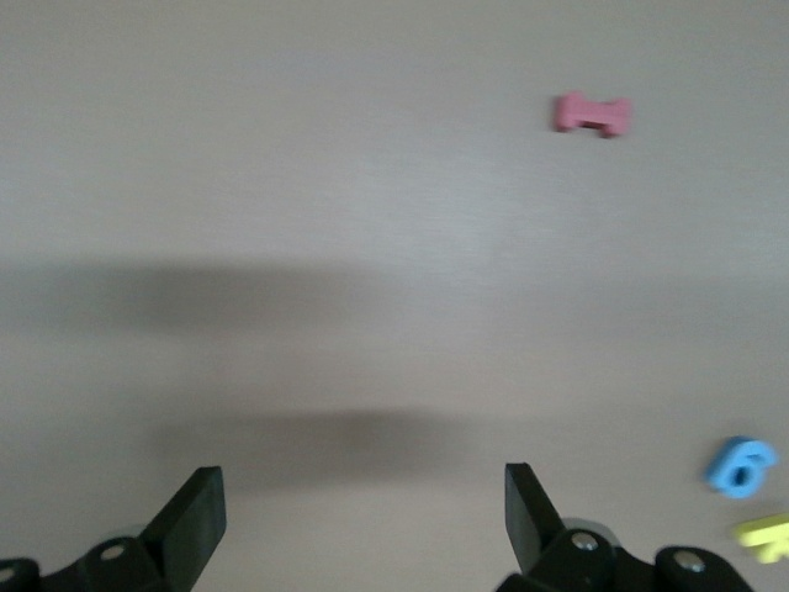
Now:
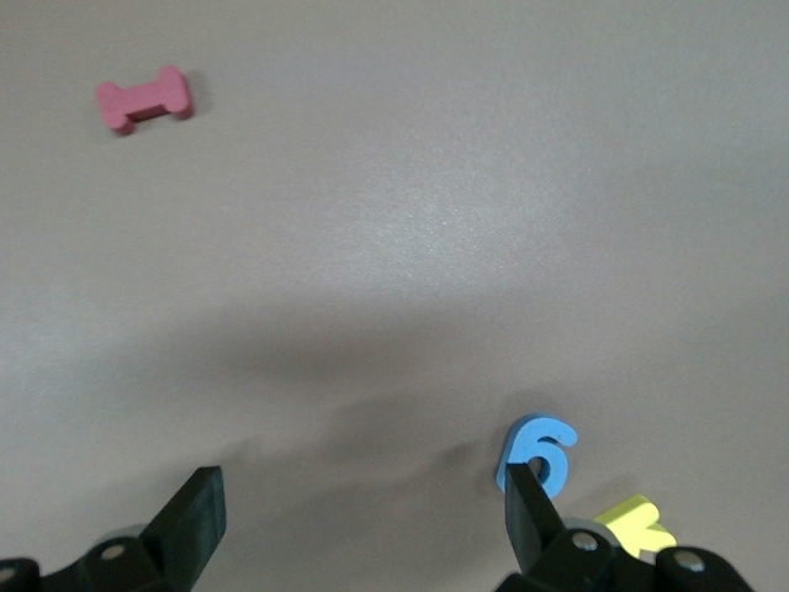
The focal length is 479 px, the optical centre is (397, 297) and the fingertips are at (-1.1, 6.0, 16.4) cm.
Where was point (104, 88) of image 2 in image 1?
[572, 94]
